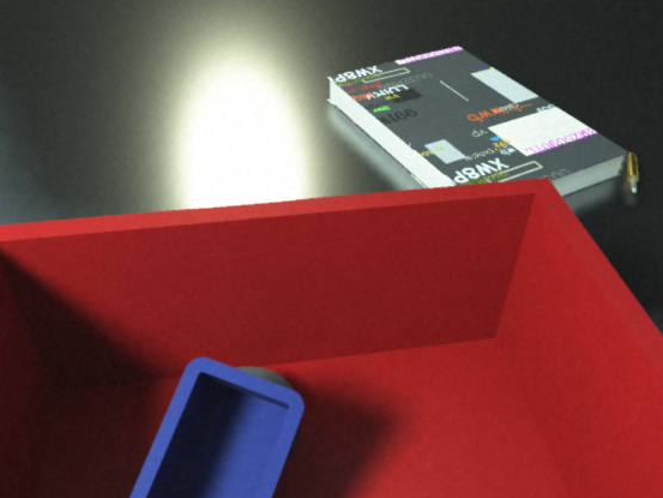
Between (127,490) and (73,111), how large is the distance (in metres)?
0.42

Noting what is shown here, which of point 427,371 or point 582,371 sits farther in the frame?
point 427,371

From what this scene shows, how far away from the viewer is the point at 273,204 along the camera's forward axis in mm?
335

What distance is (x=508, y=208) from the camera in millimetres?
351

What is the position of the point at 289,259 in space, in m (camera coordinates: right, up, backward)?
(-0.022, -0.006, -0.349)

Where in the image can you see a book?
(471, 125)

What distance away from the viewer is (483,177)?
0.52m

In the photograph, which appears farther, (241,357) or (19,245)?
(241,357)

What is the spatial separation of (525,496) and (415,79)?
0.43 metres

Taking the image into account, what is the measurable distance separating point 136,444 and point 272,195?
9.65 inches

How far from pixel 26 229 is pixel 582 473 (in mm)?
300

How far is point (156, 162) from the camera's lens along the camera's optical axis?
575mm

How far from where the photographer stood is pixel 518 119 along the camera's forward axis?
1.948 ft

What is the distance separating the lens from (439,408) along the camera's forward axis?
38.2 cm

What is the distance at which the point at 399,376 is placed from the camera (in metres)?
0.40

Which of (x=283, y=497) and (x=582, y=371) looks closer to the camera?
(x=582, y=371)

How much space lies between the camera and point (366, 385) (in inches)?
15.50

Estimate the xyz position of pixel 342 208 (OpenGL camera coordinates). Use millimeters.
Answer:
(6, 21, -334)
